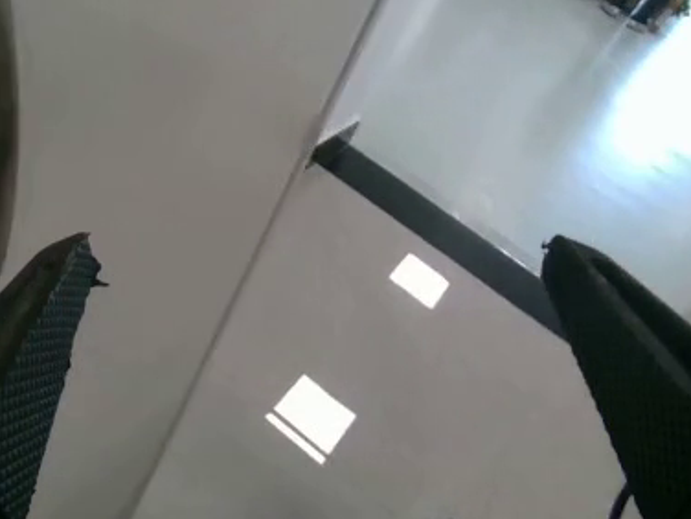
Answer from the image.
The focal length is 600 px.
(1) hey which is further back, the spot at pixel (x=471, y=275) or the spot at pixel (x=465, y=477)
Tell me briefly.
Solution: I think the spot at pixel (x=471, y=275).
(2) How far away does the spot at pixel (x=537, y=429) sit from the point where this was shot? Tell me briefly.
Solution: The depth is 114.7 centimetres.
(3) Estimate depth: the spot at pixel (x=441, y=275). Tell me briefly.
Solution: Roughly 140.5 centimetres from the viewpoint.
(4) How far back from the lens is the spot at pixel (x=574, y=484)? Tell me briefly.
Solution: About 109.0 centimetres from the camera.
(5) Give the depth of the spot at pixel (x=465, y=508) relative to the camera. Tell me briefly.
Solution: 95.4 centimetres.
